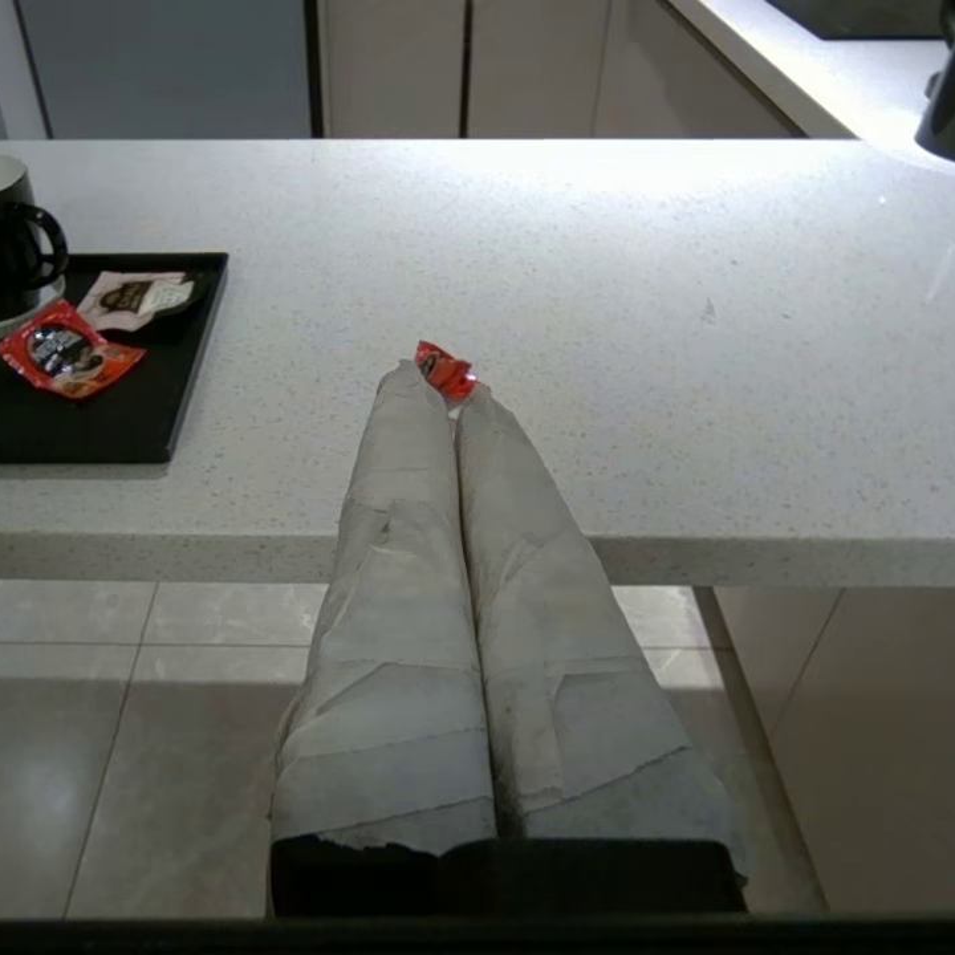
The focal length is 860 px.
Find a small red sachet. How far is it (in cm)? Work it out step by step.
Pixel: (52, 349)
Endpoints: (21, 325), (113, 383)
Apparent size = √((113 − 21)² + (383 − 325)²) = 109 px
True size ≈ 7.5 cm
Depth = focal length × true size ÷ apparent size = 860 × 7.5 ÷ 109 = 59.2 cm
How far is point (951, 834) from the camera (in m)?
0.889
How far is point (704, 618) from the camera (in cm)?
150.4
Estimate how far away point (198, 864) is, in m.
1.189
